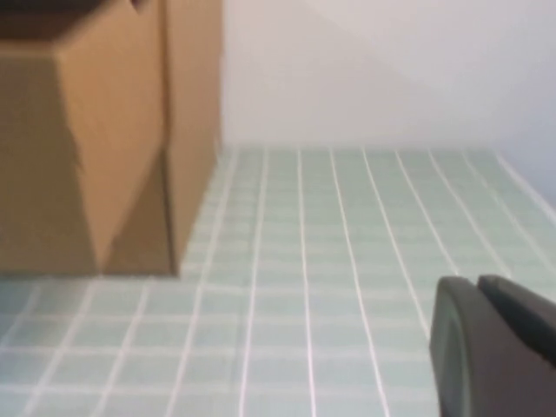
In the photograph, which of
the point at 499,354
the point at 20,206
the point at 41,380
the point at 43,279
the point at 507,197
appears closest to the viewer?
the point at 499,354

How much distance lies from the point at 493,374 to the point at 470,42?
2.383 ft

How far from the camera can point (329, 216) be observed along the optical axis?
0.603m

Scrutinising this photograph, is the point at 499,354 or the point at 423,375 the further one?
the point at 423,375

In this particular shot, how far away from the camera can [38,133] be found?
242mm

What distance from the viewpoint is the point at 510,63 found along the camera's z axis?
0.722 m

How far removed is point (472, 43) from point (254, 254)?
0.431 m

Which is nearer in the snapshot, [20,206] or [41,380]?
[20,206]

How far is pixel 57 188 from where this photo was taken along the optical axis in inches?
10.12

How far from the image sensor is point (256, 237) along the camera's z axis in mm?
560

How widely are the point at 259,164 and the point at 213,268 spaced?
0.265m

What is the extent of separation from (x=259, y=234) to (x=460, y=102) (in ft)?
1.269

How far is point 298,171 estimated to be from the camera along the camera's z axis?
0.717 meters

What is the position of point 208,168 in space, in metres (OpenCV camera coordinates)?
(-0.078, -0.057, 0.659)

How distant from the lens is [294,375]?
1.253 feet

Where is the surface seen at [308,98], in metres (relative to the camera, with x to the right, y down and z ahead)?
(0.055, -0.169, 0.762)

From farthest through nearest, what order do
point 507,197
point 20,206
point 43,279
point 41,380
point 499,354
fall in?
1. point 507,197
2. point 43,279
3. point 41,380
4. point 20,206
5. point 499,354

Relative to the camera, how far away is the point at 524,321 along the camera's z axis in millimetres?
91

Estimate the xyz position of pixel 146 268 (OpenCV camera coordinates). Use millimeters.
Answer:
(-119, 51, 501)

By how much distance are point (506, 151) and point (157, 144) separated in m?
0.584

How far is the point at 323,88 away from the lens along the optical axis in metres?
0.754

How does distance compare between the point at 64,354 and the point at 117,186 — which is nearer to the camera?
the point at 117,186
